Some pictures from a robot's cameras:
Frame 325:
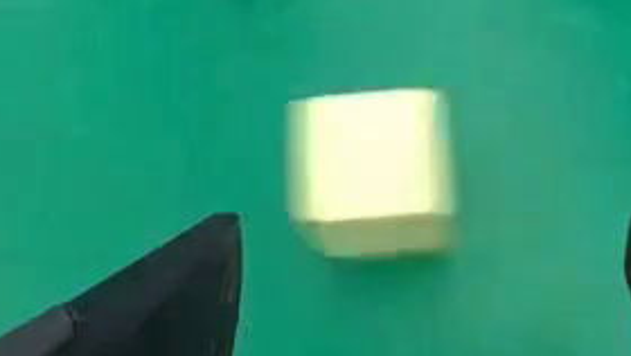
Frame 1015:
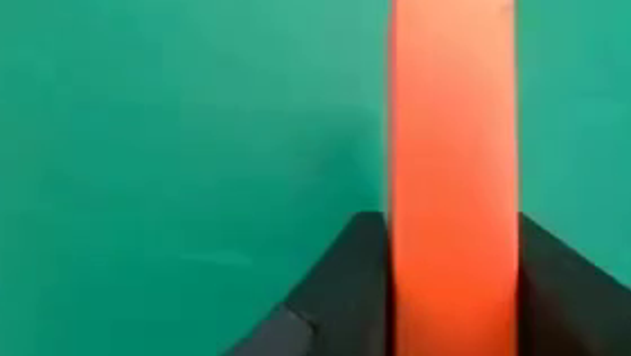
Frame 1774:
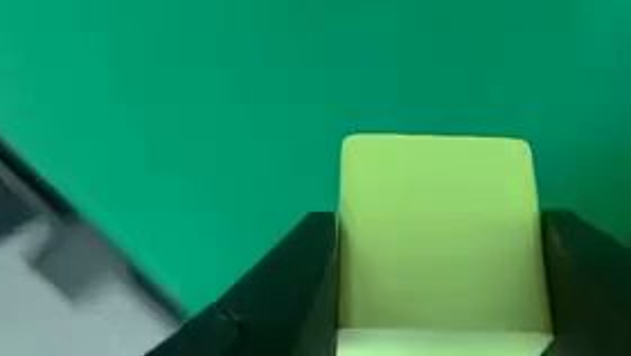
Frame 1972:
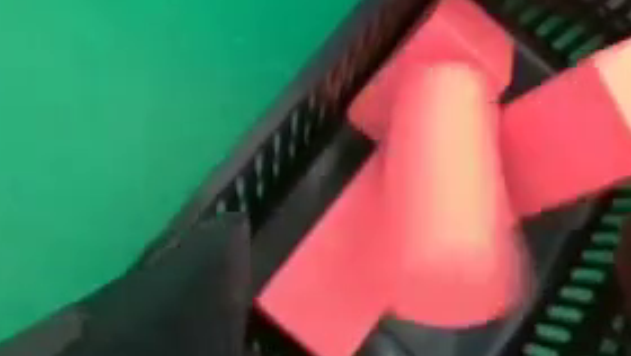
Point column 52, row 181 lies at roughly 0.20 meters from the camera.
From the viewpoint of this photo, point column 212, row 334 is 0.09 meters away.
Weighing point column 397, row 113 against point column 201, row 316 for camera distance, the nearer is point column 201, row 316.
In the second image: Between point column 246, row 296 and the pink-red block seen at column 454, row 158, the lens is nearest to the pink-red block seen at column 454, row 158.
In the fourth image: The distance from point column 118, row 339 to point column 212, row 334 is 0.02 meters.
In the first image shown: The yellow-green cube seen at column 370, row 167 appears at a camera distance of 0.14 meters.
